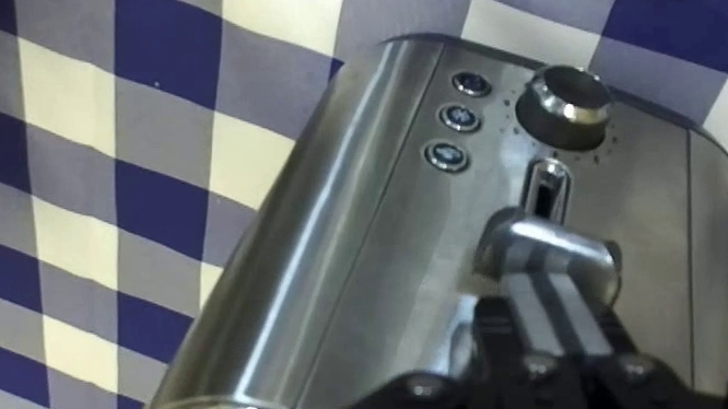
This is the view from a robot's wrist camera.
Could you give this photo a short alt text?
Gripper reaching toward a silver appliance's controls
Estimate the camera's range to the lever @ (562, 234). Answer in cm.
Along the camera's viewing axis, the lever @ (562, 234) is 18.5 cm out.
How wide is the round knob @ (564, 106) where the fingers would close on it? Answer in cm.
The width across the round knob @ (564, 106) works out to 2.5 cm.
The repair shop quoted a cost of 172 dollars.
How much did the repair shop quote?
172 dollars
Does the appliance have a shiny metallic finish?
Yes, it does.
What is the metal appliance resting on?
It is on a checkered cloth.
